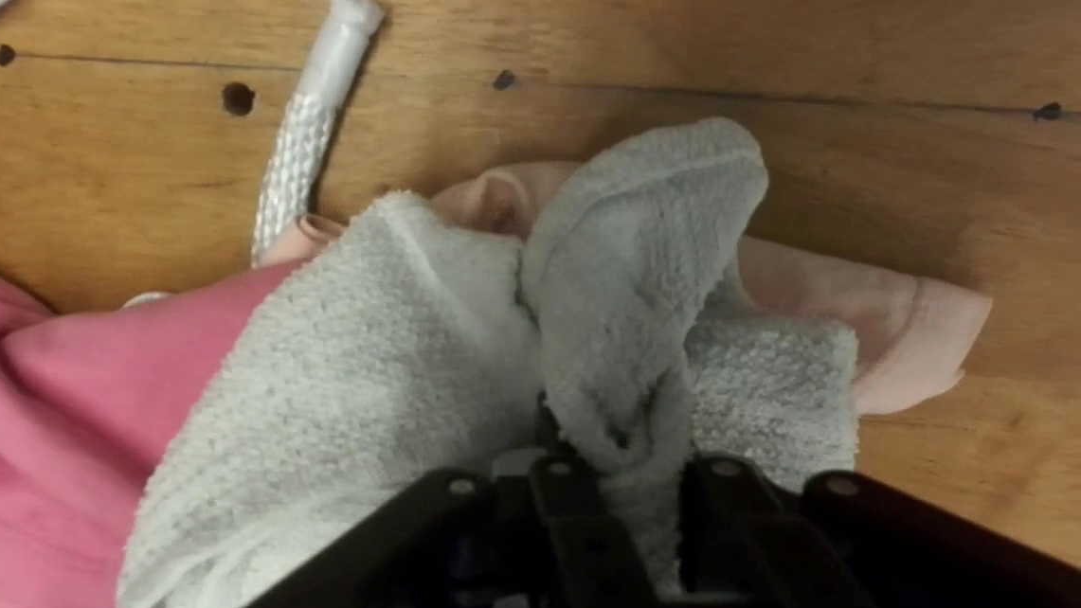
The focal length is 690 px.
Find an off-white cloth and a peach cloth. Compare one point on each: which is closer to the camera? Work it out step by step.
Off-white cloth: pixel (401, 351), depth ≈ 14.5 cm
Peach cloth: pixel (914, 315), depth ≈ 19.1 cm
Compare the depths: 14.5 < 19.1
Answer: off-white cloth
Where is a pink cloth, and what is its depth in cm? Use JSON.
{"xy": [30, 403], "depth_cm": 17.9}
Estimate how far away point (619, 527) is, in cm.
10.2
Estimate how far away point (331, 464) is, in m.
0.138
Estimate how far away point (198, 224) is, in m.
0.215
